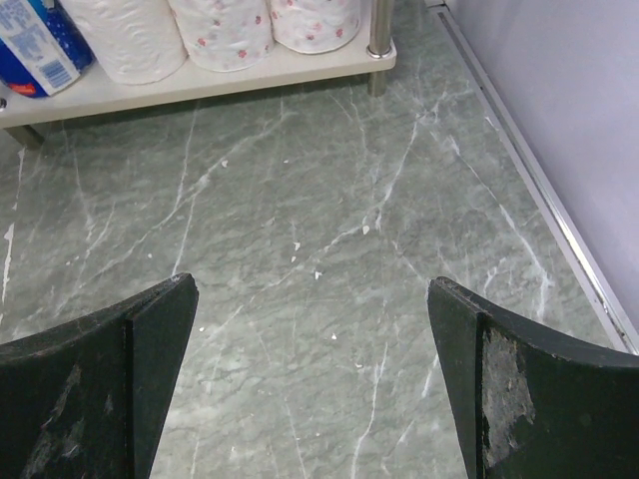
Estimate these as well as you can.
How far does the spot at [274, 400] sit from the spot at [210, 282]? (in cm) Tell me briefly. They're about 13.8cm apart.
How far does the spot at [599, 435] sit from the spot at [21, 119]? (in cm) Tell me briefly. They're about 58.9cm apart.
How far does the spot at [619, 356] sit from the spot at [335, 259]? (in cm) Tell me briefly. They're about 34.9cm apart.
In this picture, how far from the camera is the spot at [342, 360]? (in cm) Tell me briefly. Looks like 37.6cm.
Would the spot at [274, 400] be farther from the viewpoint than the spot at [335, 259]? No
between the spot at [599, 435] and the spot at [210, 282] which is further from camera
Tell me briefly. It would be the spot at [210, 282].
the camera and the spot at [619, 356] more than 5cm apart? Yes
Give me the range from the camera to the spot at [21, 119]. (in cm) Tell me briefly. I'd say 45.6cm.
